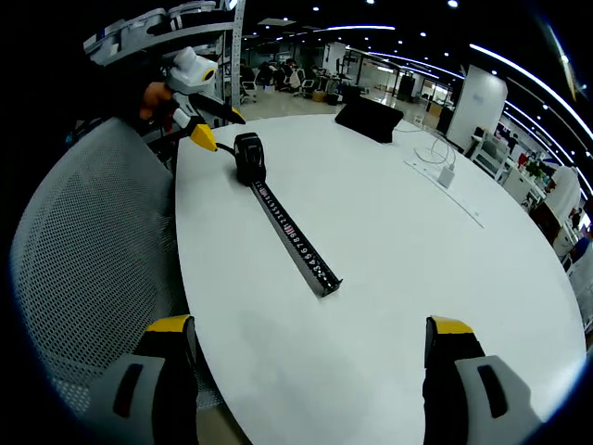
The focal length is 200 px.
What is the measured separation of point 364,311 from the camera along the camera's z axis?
0.208m

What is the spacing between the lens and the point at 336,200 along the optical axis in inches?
13.42

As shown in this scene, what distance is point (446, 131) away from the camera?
13.849 feet

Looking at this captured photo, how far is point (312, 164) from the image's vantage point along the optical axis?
1.382ft

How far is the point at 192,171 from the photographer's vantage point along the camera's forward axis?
382 mm

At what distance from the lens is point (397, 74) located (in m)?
4.162

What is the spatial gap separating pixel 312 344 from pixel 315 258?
10.3 centimetres

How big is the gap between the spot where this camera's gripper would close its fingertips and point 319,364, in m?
0.088

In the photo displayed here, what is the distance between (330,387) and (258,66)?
612.4 cm

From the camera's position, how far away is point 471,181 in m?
0.518

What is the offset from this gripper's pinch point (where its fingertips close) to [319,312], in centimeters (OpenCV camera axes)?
(1.3, 3.3, 8.0)

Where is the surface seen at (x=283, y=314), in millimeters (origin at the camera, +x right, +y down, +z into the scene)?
(-22, 96, 201)

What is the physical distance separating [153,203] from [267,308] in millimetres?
269

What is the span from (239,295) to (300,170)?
28.3 centimetres

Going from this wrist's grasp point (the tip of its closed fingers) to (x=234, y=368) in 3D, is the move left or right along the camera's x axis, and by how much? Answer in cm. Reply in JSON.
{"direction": "left", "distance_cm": 7.4}

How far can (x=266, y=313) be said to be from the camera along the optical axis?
200mm

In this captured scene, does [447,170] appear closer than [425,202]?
No

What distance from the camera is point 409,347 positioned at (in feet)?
0.579

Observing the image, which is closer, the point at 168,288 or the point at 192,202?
the point at 168,288

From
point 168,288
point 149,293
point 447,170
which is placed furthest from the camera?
point 447,170

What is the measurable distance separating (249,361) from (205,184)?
319 mm

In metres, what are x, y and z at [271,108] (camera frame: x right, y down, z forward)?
(-0.623, -2.321, 3.288)

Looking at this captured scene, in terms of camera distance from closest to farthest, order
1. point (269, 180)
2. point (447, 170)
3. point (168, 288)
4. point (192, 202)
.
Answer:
point (168, 288) < point (192, 202) < point (269, 180) < point (447, 170)

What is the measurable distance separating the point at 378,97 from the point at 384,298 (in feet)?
19.428

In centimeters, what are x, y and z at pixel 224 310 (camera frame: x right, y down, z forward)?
(-8.9, 9.3, 19.6)

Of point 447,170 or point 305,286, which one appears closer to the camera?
point 305,286

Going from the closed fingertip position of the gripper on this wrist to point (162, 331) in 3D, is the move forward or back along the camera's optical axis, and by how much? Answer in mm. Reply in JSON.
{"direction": "back", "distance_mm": 52}
